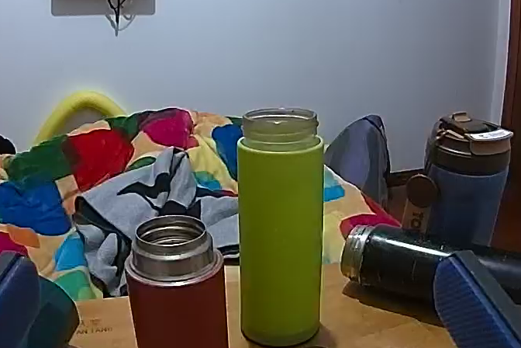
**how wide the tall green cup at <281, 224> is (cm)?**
6.1

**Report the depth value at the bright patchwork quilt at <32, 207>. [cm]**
82.5

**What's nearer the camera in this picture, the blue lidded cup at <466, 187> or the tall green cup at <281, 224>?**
tall green cup

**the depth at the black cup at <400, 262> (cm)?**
38.2

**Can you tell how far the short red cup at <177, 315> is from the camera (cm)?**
26.1

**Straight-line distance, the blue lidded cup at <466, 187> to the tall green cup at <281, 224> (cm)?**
18.3

